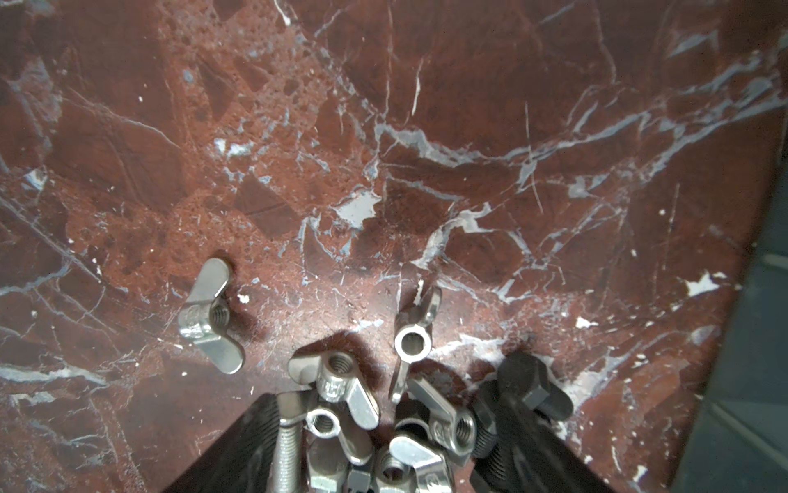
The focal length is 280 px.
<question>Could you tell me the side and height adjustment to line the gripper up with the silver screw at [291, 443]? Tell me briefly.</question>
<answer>Approximately 5.2 cm left and 6.9 cm down.</answer>
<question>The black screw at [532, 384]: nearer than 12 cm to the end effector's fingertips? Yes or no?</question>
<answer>yes</answer>
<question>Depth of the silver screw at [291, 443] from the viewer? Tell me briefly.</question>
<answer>About 15.1 cm from the camera.</answer>
